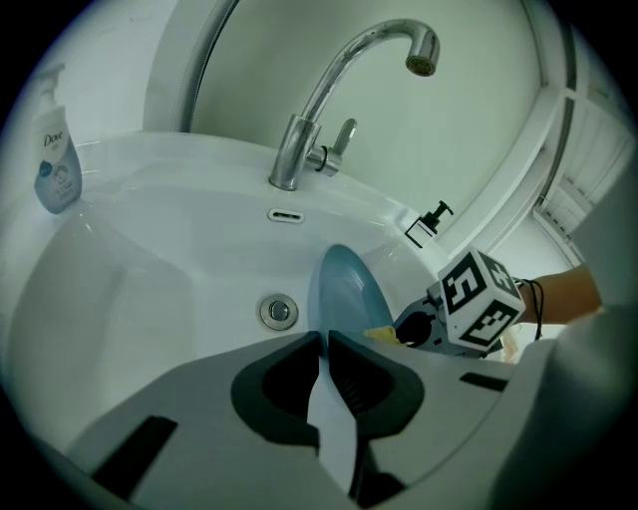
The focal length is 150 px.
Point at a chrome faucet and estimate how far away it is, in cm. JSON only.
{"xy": [300, 152], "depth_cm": 18.7}
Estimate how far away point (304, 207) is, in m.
0.218
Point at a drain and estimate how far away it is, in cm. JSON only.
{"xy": [277, 311], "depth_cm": 23.2}
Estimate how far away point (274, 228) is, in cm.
21.6
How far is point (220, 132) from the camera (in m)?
0.258
